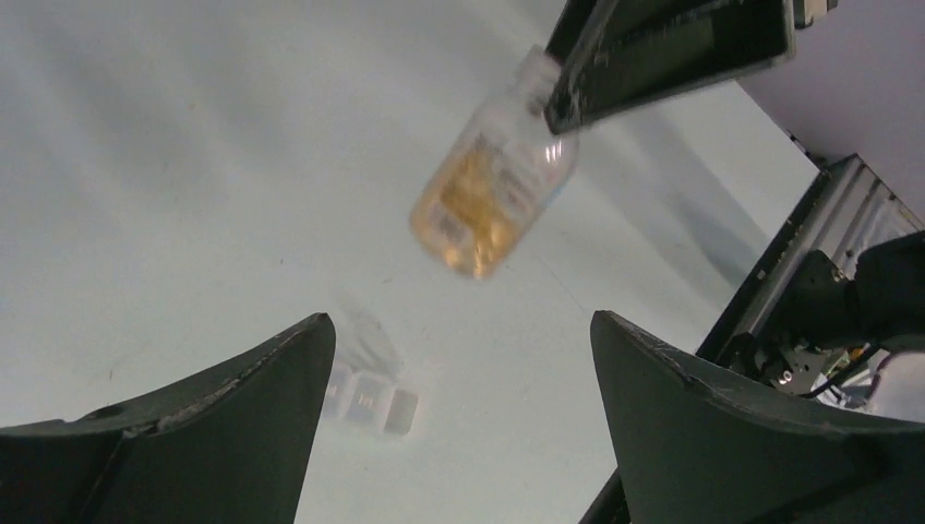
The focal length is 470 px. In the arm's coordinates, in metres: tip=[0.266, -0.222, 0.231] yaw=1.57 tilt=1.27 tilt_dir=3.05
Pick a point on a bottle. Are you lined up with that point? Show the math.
Bottle: pixel (505, 169)
Spot straight below the gripper: (376, 396)
Offset right in the image ~ 0.021 m
Offset up in the image ~ 0.065 m
Image right, in the arm's axes = (cos(yaw), sin(yaw)) = (cos(1.57), sin(1.57)) = (0.001, 1.000)
Image up, in the arm's axes = (-sin(yaw), cos(yaw)) = (-1.000, 0.001)
Move = offset right * image right + offset up * image up = 0.021 * (0.001, 1.000) + 0.065 * (-1.000, 0.001) = (-0.065, 0.021) m
Target = tip + move = (0.266, -0.222) + (-0.065, 0.021) = (0.201, -0.201) m
Distance to move = sqrt((-0.065)**2 + 0.021**2) = 0.068 m
Lined up (within 0.02 m)? 0.068 >= 0.02, so no
